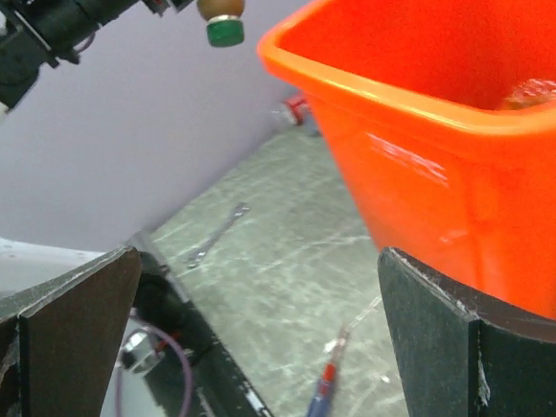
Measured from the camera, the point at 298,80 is 0.330 meters away.
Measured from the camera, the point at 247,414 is 0.551 meters away.
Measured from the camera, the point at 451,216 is 0.309 meters away.
